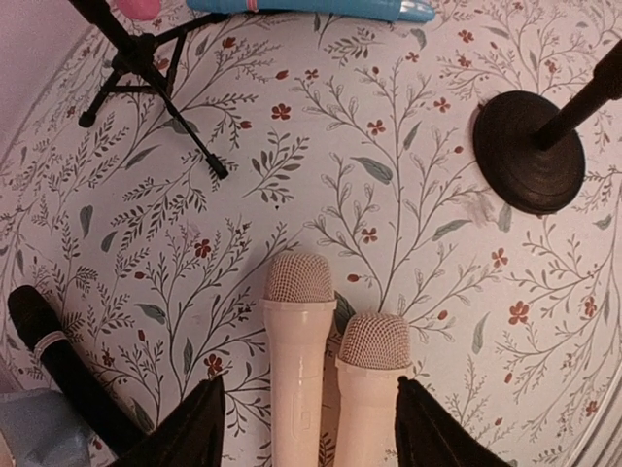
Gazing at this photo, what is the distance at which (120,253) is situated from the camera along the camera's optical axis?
0.26m

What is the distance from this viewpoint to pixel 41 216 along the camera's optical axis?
0.28 m

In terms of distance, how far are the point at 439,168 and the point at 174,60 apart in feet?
0.81

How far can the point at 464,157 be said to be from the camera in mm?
240

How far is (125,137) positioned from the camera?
0.28 meters

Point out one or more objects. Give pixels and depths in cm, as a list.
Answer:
- black microphone (58, 361): 21.4 cm

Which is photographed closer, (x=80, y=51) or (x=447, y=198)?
(x=447, y=198)

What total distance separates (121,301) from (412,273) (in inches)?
9.39

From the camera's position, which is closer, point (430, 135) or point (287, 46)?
point (430, 135)

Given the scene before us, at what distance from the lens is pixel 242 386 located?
228mm

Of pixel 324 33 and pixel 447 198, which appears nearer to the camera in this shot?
pixel 447 198

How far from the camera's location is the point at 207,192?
259 millimetres

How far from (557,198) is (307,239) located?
0.680 feet

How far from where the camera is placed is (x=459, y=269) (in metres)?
0.23

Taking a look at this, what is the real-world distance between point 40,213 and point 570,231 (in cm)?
51.7

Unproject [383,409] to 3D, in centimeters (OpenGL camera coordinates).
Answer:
(4.6, -11.0, -17.9)

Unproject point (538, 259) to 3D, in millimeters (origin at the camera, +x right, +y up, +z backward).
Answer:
(183, -24, -218)

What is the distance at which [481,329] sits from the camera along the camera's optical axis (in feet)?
0.71
